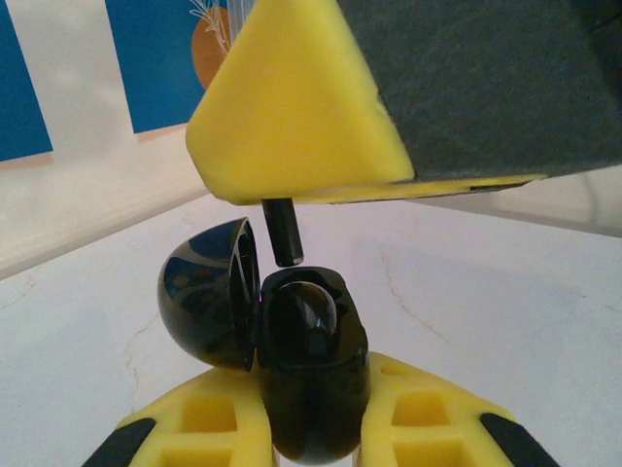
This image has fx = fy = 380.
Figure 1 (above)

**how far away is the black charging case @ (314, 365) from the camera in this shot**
6.0 cm.

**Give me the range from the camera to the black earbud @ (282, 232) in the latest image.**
7.4 cm.

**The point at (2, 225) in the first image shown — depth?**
47.3 cm.

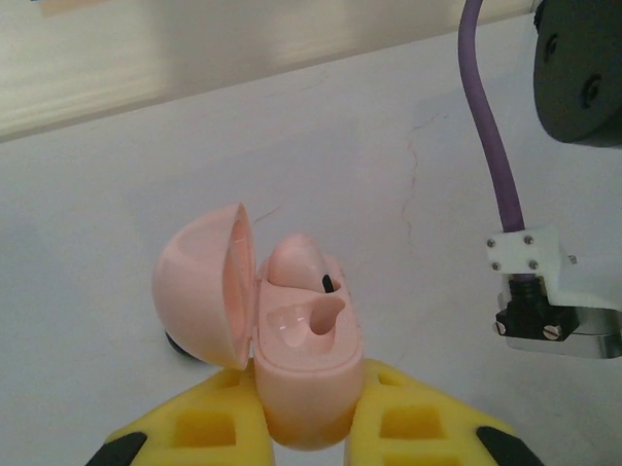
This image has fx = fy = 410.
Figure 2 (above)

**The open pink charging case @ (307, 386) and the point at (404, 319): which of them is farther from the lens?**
The point at (404, 319).

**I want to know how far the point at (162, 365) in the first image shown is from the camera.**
32.4 cm.

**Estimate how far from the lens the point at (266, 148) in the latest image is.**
41.7 cm.

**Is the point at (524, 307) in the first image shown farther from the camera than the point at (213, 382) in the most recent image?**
Yep.

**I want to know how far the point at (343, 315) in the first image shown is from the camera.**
7.2 cm.

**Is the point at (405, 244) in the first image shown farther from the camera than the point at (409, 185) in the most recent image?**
Yep.

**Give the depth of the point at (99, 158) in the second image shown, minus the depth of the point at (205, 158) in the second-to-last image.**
35.7 cm.

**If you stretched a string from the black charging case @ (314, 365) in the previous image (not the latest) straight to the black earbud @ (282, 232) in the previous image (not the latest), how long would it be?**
2.6 cm.

